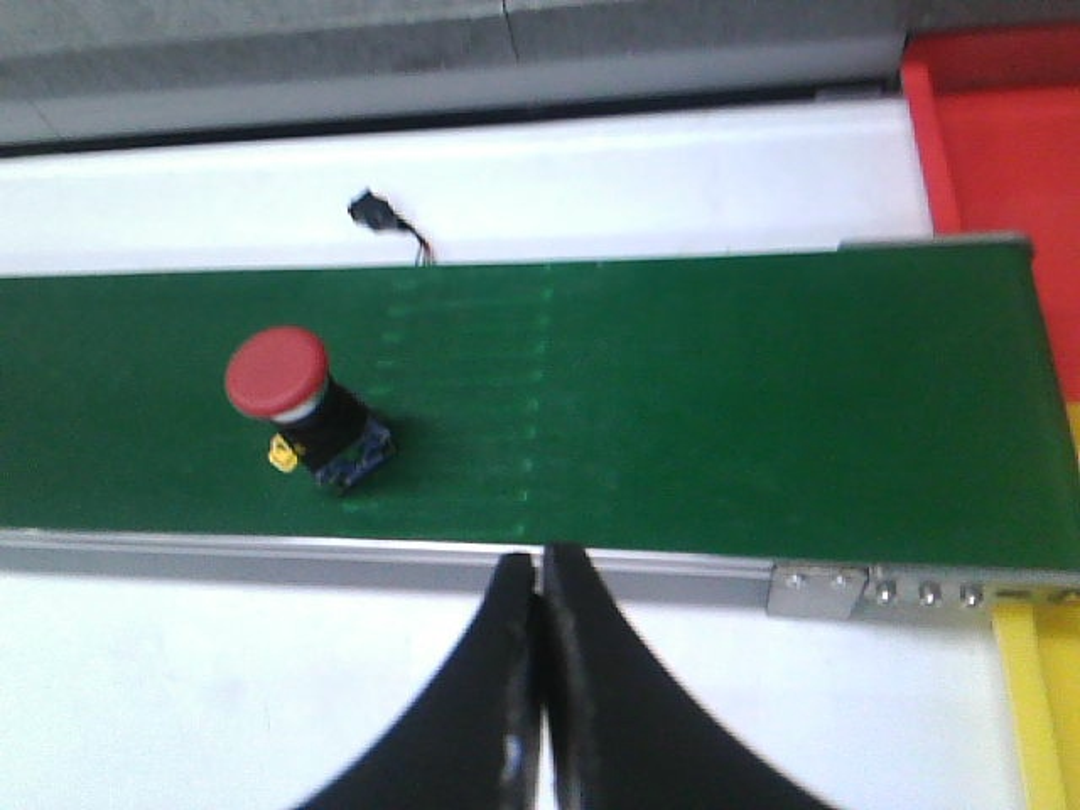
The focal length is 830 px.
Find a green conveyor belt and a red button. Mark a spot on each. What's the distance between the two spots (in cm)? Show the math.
Green conveyor belt: at (853, 405), depth ≈ 33.1 cm
Red button: at (279, 370), depth ≈ 30.7 cm
Offset across the image ≈ 22.1 cm
Depth offset = 33.1 - 30.7 = 2.4 cm
Distance = √(offset across the image² + depth offset²) = √(22.1² + 2.4²) = 22.2 cm
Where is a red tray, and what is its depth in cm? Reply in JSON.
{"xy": [991, 93], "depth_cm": 48.5}
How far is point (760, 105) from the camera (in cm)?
52.2
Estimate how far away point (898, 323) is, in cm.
34.6
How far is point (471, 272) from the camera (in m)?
0.40
